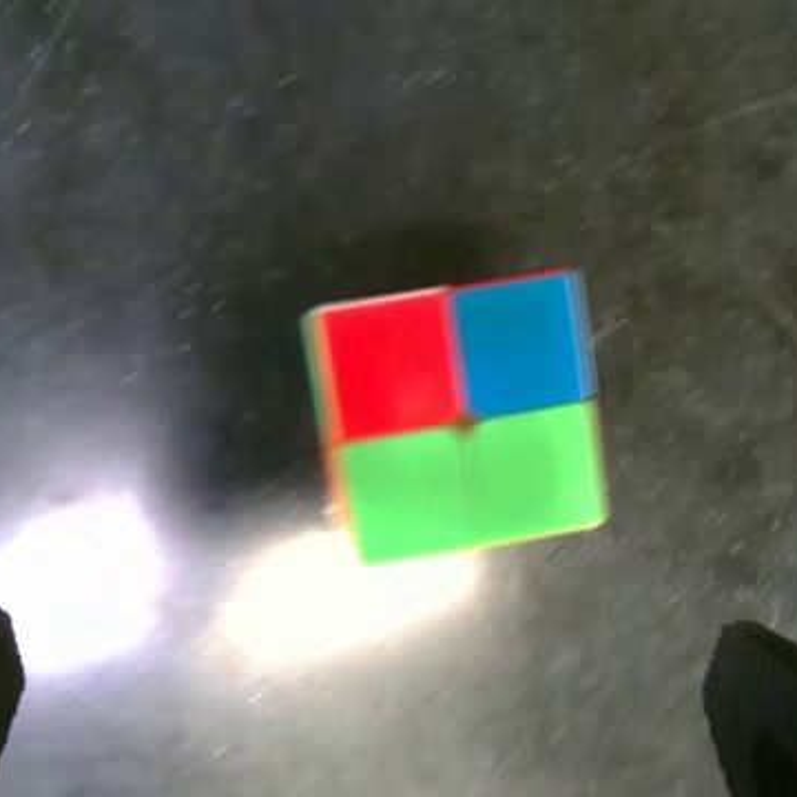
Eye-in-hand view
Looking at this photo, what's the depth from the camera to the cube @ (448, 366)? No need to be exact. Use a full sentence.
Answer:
Looking through the camera, the cube @ (448, 366) is about 5 inches away.
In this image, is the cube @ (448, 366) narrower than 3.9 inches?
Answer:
yes
